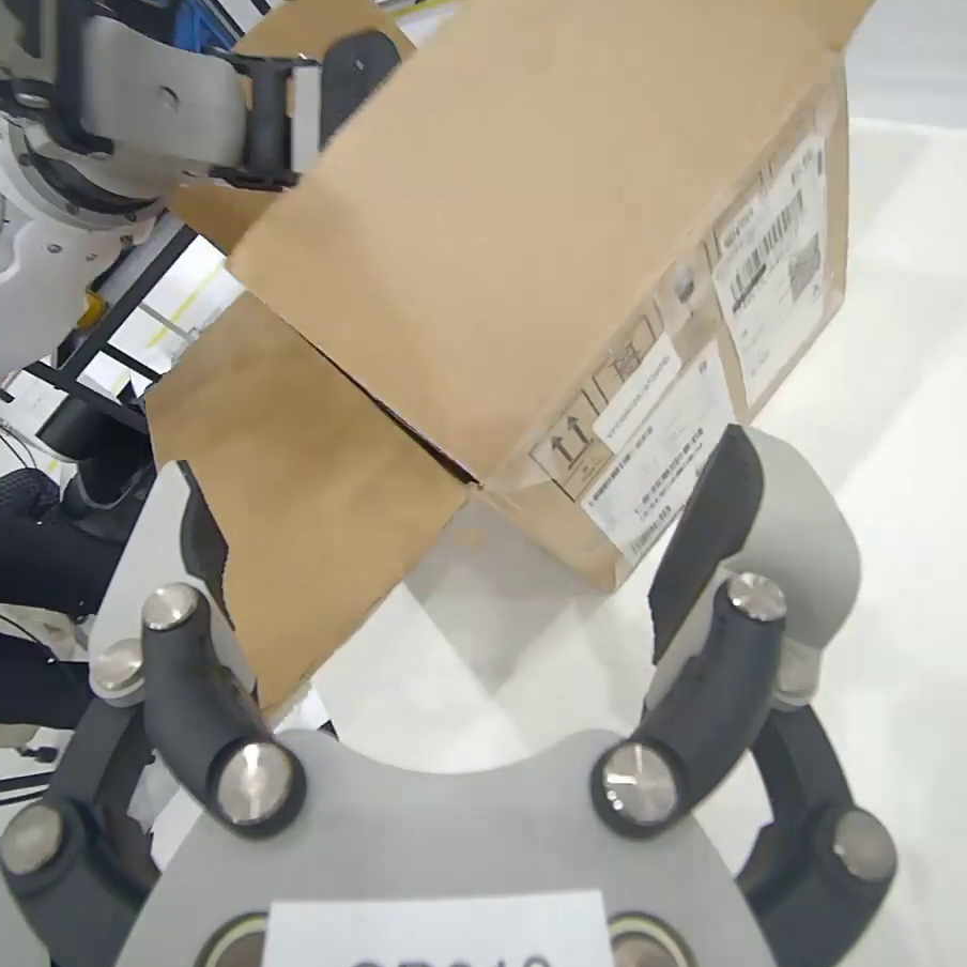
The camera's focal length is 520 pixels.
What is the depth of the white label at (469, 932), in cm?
5.2
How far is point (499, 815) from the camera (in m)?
0.057
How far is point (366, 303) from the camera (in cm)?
18.6
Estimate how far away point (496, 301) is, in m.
0.188
